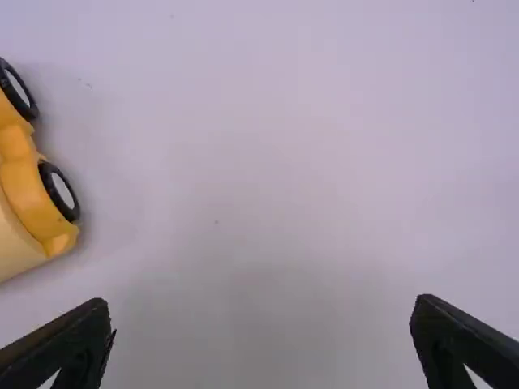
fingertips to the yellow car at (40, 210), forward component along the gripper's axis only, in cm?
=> 3.1 centimetres
